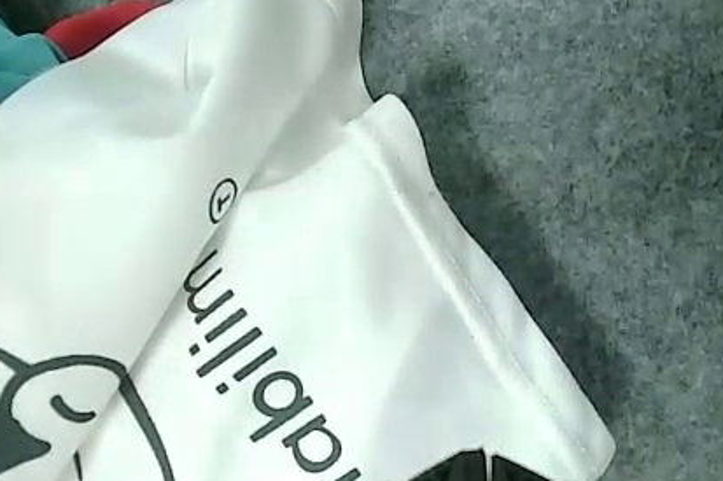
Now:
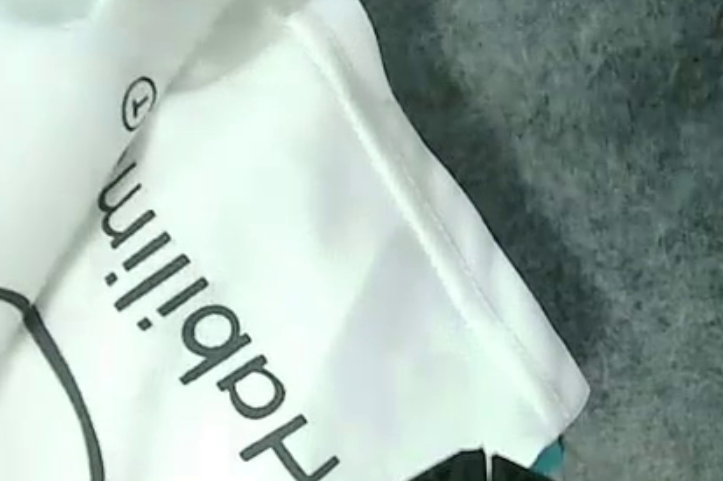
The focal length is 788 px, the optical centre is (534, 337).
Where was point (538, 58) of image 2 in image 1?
[562, 151]
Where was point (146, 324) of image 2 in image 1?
[223, 388]
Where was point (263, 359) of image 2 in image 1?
[322, 418]
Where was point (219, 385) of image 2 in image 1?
[284, 442]
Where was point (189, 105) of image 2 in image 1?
[264, 201]
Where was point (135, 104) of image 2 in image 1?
[220, 201]
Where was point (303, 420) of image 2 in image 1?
[357, 473]
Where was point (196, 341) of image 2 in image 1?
[265, 403]
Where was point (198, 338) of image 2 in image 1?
[267, 400]
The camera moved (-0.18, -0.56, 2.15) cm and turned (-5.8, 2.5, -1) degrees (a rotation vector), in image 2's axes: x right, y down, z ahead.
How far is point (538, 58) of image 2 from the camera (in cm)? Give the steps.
Same point in image 1: (562, 151)
Lens distortion: small
Without the rotation = (562, 151) rotated by (5.8, -2.5, 1) degrees = (532, 65)
Parallax in y = 65 − 58 = 7 px, too small to triangulate
Depth by eye ≈ 22.2 cm
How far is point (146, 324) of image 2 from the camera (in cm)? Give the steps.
Same point in image 1: (223, 388)
Lens distortion: small
Without the rotation = (223, 388) rotated by (5.8, -2.5, 1) degrees = (183, 303)
Parallax in x = 183 − 146 = 37 px
Pixels from centre = 183 − 534 = -351 px
Depth = (focal length × move right − pixels from centre × move ahead) ÷ parallax = (788 × (-0.18) − (-351) × 2.15) ÷ 37 = (-141.84 − (-754.65)) ÷ 37 = 612.81 ÷ 37 = 16.6 cm
